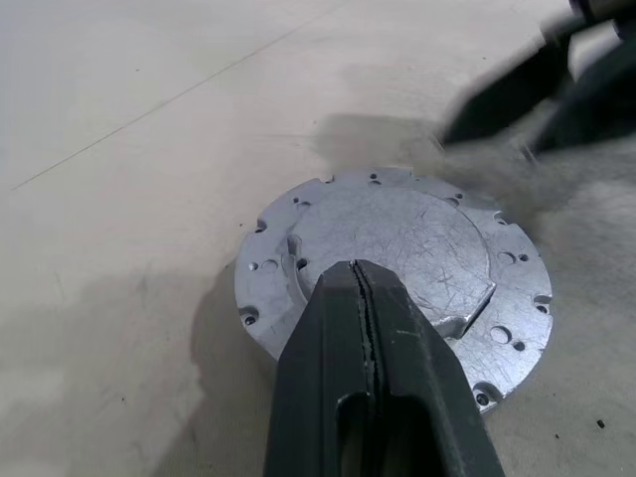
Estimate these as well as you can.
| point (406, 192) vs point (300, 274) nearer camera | Point (300, 274) |
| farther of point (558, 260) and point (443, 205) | Point (558, 260) |
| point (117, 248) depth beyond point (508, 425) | 5.4 cm |
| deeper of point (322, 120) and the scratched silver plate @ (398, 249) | Point (322, 120) |
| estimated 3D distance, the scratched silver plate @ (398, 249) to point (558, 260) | 9.7 cm |
